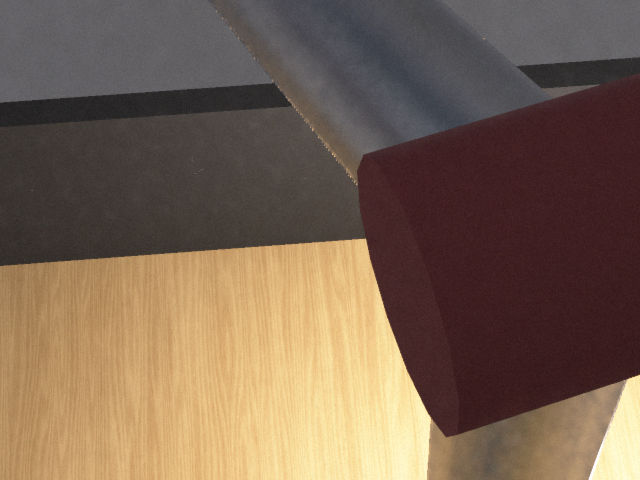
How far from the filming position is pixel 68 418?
1.03 meters

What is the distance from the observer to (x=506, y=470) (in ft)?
1.29

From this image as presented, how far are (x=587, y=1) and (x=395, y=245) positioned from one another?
2.04 metres

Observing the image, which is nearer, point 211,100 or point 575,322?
point 575,322

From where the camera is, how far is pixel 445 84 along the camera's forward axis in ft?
1.15

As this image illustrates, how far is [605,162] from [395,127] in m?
0.07

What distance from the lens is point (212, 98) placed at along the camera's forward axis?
2.871 feet

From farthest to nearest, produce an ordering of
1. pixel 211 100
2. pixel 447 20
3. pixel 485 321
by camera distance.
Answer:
1. pixel 211 100
2. pixel 447 20
3. pixel 485 321

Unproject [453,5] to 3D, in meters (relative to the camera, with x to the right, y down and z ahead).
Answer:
(0.242, -0.425, 2.256)

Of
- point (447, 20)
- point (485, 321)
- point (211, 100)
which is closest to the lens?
point (485, 321)

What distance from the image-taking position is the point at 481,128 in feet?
1.06

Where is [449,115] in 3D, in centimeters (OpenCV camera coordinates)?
(3.6, -3.4, 34.1)

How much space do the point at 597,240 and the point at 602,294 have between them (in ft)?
0.04

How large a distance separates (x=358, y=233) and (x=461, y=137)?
76.1 cm

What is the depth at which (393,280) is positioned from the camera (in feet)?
1.12

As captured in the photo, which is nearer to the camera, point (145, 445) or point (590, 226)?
point (590, 226)

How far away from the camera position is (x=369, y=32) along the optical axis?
379 mm

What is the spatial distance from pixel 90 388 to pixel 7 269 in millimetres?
134

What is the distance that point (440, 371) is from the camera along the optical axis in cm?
31.3

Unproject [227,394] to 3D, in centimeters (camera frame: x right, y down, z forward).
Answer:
(-7.7, 12.8, 103.4)

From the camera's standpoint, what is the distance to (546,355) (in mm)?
302

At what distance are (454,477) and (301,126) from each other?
50.6 cm

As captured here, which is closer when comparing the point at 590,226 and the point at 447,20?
the point at 590,226
